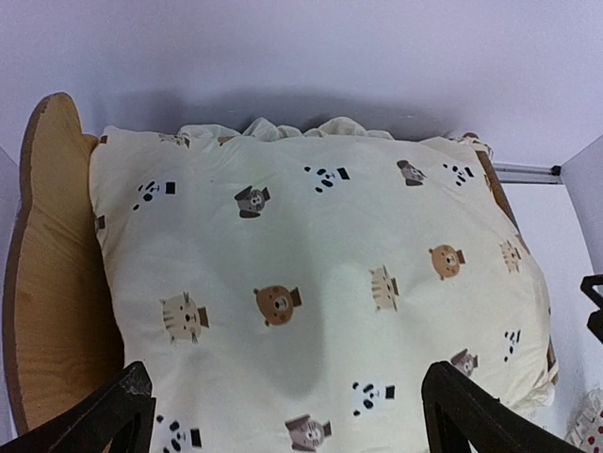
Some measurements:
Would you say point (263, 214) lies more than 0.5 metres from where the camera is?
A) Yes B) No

B)

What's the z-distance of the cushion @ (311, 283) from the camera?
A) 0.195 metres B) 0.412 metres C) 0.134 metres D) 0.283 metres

A)

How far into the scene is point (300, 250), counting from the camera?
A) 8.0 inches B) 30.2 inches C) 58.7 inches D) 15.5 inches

A)

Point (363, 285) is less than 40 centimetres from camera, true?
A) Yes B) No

A)

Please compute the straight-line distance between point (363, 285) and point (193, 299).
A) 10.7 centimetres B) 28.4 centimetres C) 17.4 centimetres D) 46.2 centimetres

A)

